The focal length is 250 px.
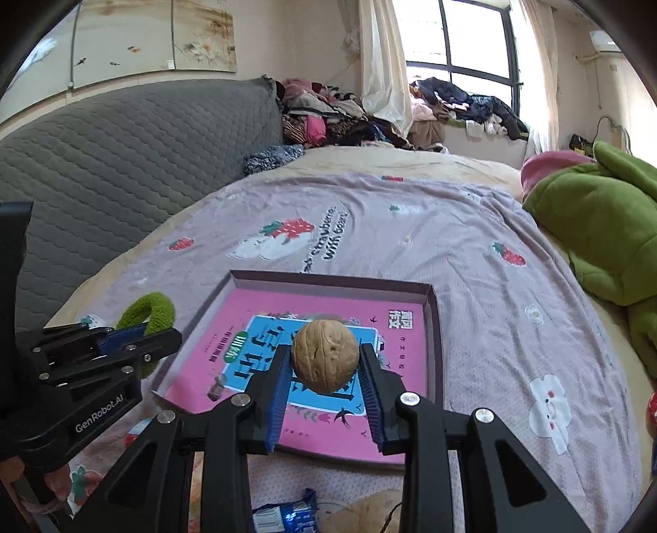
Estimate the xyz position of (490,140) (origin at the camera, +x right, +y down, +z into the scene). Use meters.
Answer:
(1.661, -1.491, 1.830)

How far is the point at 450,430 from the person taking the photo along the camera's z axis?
0.061m

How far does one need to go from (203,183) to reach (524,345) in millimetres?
1129

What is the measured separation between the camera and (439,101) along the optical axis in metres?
1.873

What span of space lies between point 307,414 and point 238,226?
18.41 inches

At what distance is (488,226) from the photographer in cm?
45.4

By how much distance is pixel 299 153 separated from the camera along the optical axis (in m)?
1.280

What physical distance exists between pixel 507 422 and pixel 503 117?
281.9 centimetres

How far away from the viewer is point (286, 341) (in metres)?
0.298

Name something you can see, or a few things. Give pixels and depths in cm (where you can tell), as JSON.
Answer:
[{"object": "blue wrapper", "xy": [283, 515]}, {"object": "brown walnut", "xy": [325, 355], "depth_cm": 10.7}]

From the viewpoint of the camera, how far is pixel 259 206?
63.6cm

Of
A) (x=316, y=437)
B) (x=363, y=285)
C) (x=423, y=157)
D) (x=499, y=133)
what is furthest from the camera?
(x=499, y=133)

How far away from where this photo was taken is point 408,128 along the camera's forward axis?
6.017 feet

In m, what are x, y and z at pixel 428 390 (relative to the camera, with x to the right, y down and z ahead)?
(0.104, 0.105, 0.226)

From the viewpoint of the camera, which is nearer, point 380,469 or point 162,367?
point 380,469

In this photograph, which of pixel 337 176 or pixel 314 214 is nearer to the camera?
pixel 314 214

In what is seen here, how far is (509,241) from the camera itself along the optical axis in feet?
1.355

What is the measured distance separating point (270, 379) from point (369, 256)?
1.175 feet
